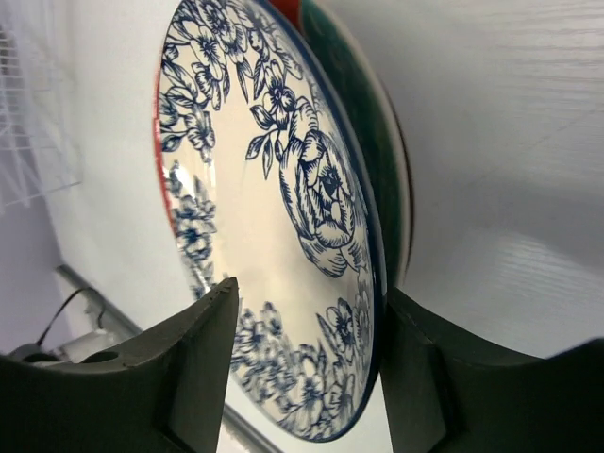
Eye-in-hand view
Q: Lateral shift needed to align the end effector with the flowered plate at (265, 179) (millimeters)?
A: My estimate is 18mm left.
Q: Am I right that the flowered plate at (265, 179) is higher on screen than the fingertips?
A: Yes.
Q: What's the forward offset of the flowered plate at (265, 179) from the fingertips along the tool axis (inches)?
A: Around 2.4in to go.
